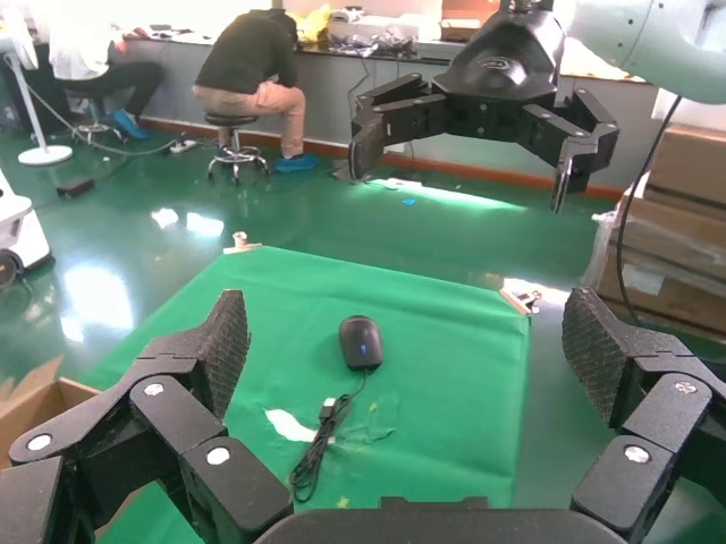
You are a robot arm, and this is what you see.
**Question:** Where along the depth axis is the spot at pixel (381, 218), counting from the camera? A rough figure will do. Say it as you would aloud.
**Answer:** Three hundred thirty-eight centimetres

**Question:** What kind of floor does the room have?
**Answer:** The room has a shiny green floor that reflects the light.

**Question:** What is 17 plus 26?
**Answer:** 17 plus 26 is 43.

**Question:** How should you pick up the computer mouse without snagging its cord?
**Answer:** Grip its sides gently and lift slowly.

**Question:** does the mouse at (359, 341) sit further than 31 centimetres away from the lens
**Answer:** Yes

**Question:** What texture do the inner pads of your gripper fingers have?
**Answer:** They have a fine, bumpy grid-like texture.

